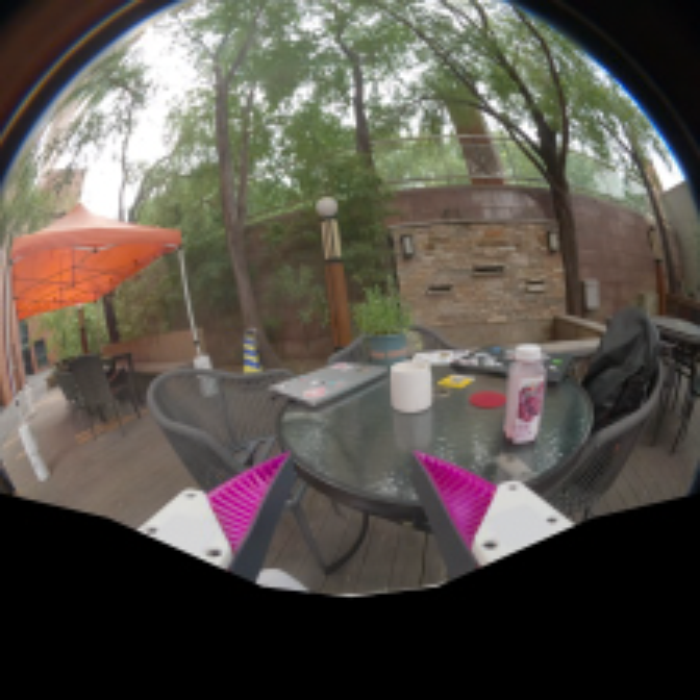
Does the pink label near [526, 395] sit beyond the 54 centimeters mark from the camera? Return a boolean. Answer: false
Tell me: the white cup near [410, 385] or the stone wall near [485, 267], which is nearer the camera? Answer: white cup
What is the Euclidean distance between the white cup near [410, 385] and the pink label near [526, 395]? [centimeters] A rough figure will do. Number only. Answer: 26
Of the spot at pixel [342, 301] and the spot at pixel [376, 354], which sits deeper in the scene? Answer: spot at pixel [342, 301]
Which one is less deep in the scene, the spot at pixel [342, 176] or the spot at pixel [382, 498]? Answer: spot at pixel [382, 498]
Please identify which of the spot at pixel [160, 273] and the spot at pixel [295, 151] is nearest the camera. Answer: spot at pixel [295, 151]
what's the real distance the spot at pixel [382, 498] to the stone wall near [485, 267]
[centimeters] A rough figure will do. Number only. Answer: 357
